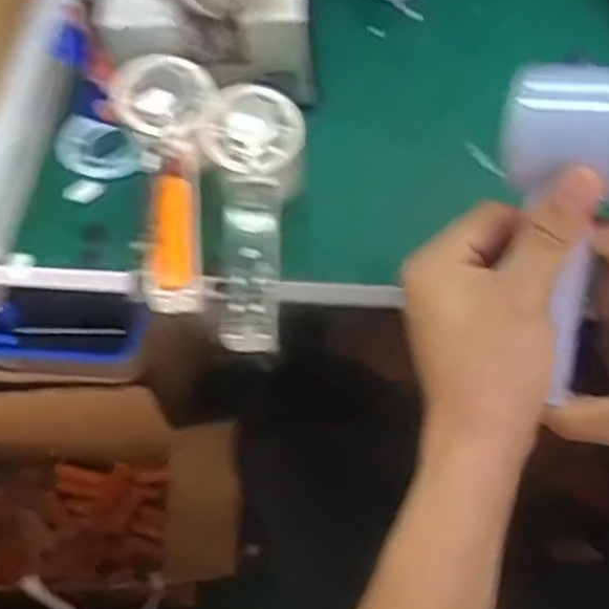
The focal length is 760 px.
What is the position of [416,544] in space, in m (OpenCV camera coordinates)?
(0.050, 0.107, 0.332)

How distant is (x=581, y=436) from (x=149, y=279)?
257 mm

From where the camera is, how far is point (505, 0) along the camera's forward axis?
22.60 inches

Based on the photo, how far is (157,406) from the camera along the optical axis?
3.354 feet

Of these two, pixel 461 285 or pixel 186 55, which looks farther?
pixel 186 55

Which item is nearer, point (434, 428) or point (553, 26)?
point (434, 428)

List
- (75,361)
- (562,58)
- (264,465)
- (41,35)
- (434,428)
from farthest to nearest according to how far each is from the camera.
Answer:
(75,361) → (264,465) → (562,58) → (41,35) → (434,428)

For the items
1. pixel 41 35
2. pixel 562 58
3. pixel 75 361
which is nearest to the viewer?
pixel 41 35

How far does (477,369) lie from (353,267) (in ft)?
1.031

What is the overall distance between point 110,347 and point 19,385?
0.130 metres

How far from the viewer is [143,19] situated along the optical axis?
486 mm

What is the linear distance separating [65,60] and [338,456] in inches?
13.80

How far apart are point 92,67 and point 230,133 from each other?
0.383ft

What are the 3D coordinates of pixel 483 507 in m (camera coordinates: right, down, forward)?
(0.083, 0.094, 0.343)

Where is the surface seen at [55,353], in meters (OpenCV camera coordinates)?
(-0.308, 0.063, 0.994)

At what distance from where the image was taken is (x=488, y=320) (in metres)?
0.322

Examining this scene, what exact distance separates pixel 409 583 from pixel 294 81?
33.3cm

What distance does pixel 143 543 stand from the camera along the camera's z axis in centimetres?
112.4

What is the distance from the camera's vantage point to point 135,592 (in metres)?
0.909

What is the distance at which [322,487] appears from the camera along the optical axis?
64.3 cm

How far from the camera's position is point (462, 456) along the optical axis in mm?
332

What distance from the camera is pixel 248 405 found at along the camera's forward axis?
2.132 feet

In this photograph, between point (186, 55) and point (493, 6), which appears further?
point (493, 6)
